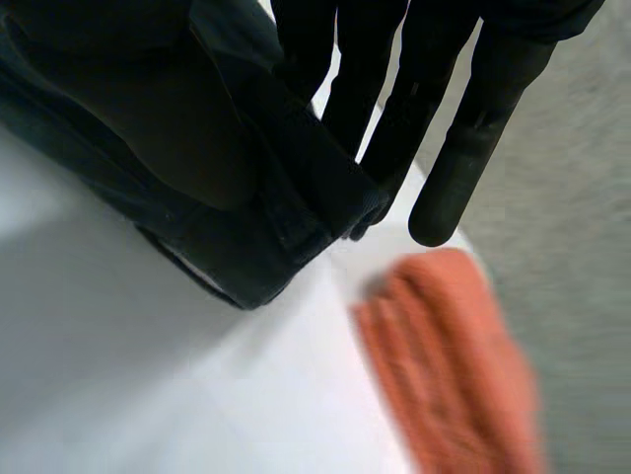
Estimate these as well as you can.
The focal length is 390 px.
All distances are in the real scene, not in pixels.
Prompt: Please compute the straight-line distance between the spot at [540, 423] and the spot at [525, 436].
Response: 23.2 inches

Prompt: The spot at [74, 447] — depth?
Response: 5.4 inches

Prompt: Where along the depth axis is the spot at [605, 125], counting from the camera?
Response: 20.5 inches

Prompt: What's the z-distance of the spot at [540, 423] from the camera?
Response: 28.4 inches

Prompt: Could you estimate how far the spot at [571, 420] is from the camera?
Response: 27.3 inches

Prompt: which of the spot at [525, 436] and the spot at [363, 254] does the camera see from farther away
Response: the spot at [363, 254]

